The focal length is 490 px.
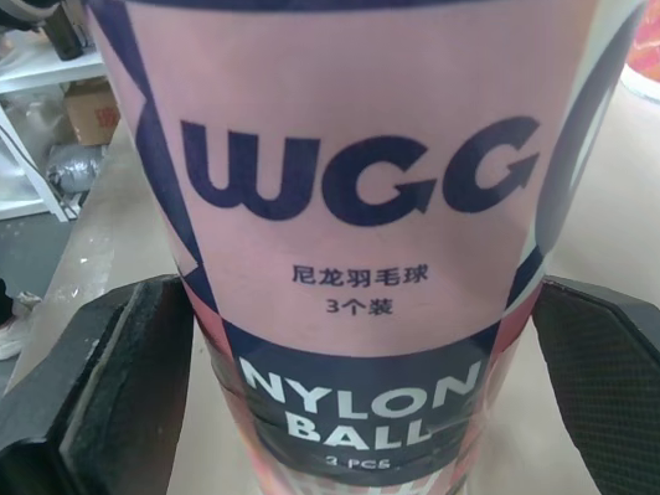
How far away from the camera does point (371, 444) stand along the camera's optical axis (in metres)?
0.069

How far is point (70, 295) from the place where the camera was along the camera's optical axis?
19.4 centimetres

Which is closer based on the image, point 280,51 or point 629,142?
point 280,51

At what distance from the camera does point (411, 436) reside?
6.9cm

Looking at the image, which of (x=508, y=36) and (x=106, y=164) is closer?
(x=508, y=36)

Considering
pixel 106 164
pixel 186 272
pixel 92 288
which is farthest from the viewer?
pixel 106 164

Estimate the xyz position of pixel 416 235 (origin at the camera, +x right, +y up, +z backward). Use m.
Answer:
(0.009, 0.001, -0.052)

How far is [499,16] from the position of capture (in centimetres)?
3.8

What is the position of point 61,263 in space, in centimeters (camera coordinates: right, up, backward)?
(-11.8, -0.7, -20.7)

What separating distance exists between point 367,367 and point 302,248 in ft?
0.062

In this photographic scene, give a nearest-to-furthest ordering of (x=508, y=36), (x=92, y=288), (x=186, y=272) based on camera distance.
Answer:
(x=508, y=36) < (x=186, y=272) < (x=92, y=288)

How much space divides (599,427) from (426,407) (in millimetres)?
29

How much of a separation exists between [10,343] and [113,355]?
45.92 inches

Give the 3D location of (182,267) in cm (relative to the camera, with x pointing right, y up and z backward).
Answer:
(-2.0, -0.3, -6.4)

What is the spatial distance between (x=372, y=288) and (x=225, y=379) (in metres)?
0.034

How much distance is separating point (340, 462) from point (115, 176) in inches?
8.72

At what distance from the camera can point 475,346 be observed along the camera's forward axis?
6.3cm

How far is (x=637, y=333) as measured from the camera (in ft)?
0.225

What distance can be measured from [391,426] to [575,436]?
0.112ft

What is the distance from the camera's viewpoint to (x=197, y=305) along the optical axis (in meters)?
0.069

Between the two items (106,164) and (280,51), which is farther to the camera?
(106,164)

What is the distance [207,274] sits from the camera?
0.198 feet

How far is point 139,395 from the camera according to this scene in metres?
0.063
